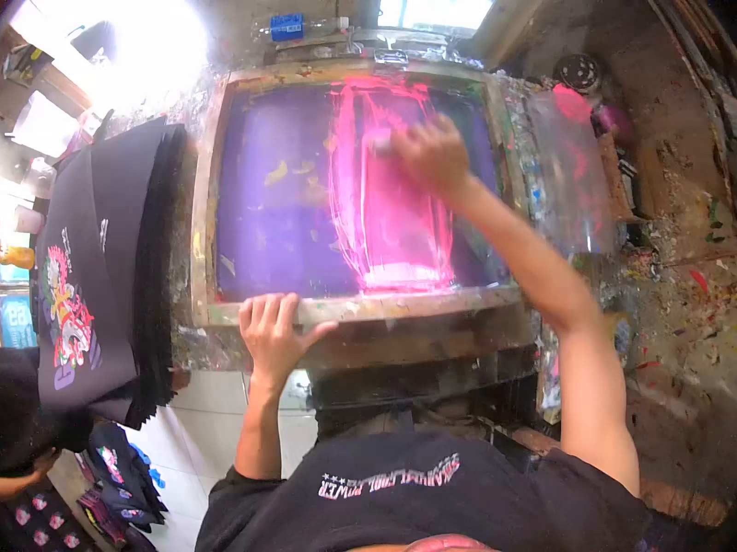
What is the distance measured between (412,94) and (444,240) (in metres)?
0.29

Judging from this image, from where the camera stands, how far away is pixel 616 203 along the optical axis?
0.46 meters

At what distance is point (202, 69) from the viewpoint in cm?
41.9

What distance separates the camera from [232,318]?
37.5 centimetres

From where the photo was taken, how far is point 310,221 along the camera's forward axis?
43.2 cm

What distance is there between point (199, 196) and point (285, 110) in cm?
21.6

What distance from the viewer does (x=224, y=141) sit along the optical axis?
1.355ft

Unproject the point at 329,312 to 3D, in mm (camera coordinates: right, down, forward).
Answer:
(-55, 50, 390)

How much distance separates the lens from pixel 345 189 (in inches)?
17.31

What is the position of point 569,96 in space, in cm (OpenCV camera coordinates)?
(50.5, -44.7, 46.4)

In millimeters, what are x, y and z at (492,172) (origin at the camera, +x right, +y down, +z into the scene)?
(235, -195, 473)

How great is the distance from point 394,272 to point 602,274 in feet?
1.65

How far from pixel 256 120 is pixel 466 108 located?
15.65 inches

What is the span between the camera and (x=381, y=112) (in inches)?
17.75

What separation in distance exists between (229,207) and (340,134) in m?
0.22

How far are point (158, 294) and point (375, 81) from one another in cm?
54.4

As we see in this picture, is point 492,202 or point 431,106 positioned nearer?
point 492,202

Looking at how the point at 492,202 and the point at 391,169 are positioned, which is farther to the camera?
the point at 391,169

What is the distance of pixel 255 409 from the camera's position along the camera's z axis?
14.30 inches

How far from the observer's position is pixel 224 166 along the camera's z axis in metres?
0.42

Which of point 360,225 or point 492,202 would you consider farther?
point 360,225
